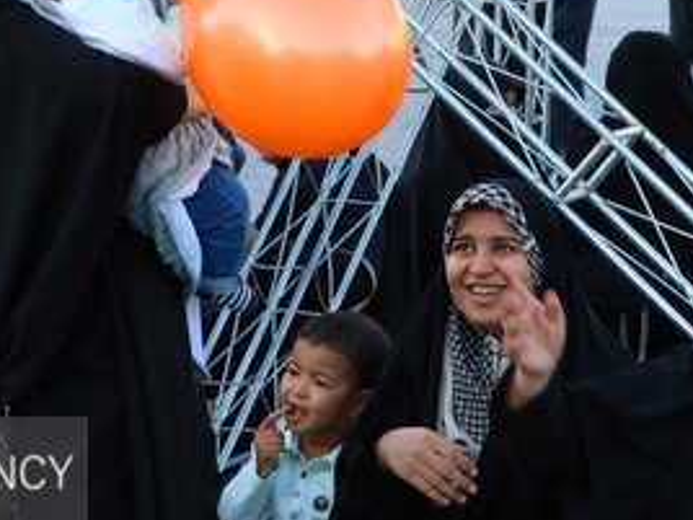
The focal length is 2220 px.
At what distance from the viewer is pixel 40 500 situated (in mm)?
3131

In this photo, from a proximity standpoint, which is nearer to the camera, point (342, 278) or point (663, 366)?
point (663, 366)

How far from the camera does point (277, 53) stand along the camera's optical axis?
9.80 ft

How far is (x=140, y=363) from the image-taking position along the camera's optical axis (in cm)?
314

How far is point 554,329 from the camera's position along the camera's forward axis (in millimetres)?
3972

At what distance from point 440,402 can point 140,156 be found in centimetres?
123

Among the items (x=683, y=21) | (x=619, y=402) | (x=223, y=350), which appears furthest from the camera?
(x=683, y=21)

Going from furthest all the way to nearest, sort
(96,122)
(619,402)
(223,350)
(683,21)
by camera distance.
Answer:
(683,21)
(223,350)
(619,402)
(96,122)

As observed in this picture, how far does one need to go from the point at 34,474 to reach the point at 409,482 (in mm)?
1033

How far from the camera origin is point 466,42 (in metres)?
6.94

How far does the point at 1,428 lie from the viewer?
308 cm

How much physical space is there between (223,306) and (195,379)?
1.81 metres

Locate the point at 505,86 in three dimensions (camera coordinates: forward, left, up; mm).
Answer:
(7189, -514, 561)

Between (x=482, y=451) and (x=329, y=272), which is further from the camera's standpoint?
(x=329, y=272)

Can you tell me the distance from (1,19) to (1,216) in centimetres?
27

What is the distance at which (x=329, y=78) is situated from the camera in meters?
3.04

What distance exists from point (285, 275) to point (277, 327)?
16 centimetres

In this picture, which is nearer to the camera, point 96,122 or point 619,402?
point 96,122

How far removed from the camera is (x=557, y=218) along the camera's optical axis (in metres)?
4.33

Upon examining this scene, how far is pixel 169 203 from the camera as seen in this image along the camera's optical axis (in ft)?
10.3

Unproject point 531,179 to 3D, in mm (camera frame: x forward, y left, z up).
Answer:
(4386, -364, 158)

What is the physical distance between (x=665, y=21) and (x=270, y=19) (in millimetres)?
11963

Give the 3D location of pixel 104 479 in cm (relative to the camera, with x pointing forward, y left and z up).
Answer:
(316, 34, -31)
